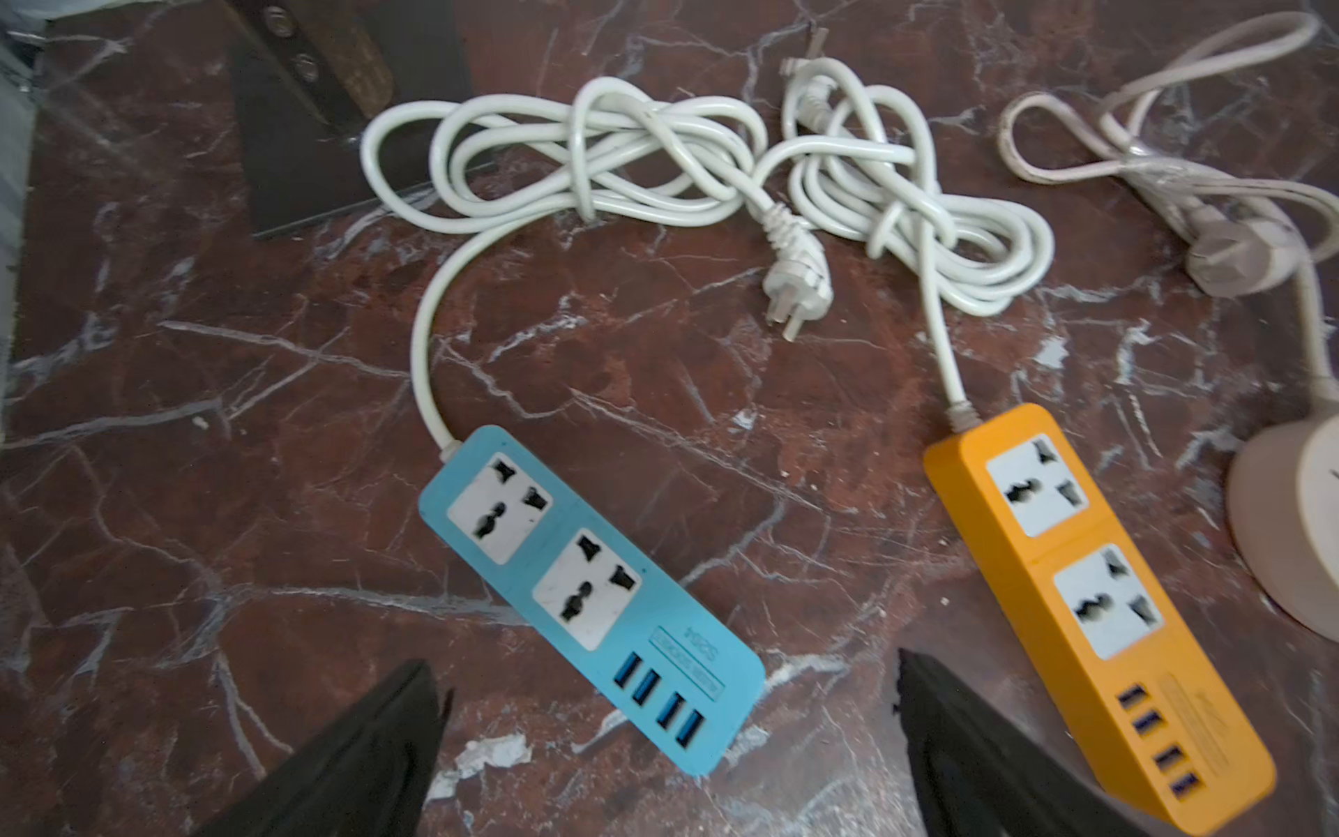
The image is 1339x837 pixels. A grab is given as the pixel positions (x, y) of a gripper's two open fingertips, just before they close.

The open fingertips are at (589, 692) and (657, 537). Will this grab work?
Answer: Yes

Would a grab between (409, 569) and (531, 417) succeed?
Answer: No

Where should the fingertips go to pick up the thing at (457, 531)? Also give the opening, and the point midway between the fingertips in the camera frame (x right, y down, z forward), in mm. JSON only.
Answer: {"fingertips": [[540, 652], [642, 516]], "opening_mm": 71, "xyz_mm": [-34, 71, 216]}

